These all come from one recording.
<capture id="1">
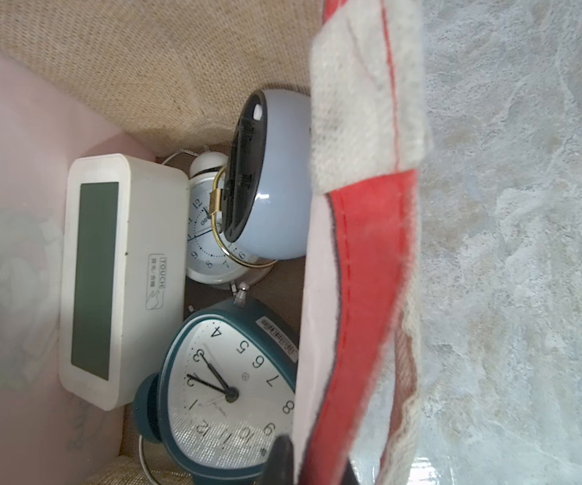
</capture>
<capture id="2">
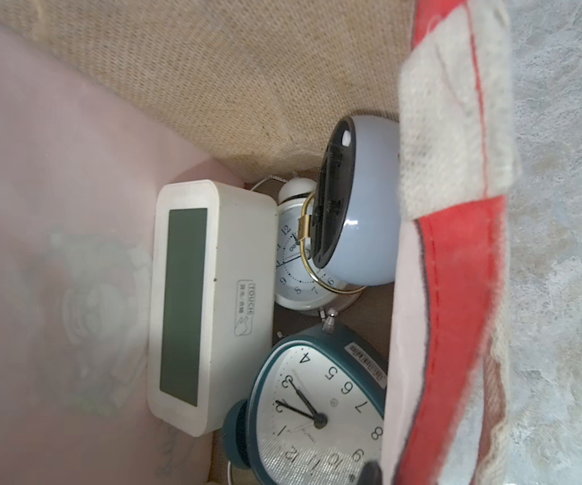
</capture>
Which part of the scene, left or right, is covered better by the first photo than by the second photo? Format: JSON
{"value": "right"}
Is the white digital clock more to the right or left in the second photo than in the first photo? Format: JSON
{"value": "right"}
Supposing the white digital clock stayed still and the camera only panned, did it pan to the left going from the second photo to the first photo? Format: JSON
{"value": "no"}
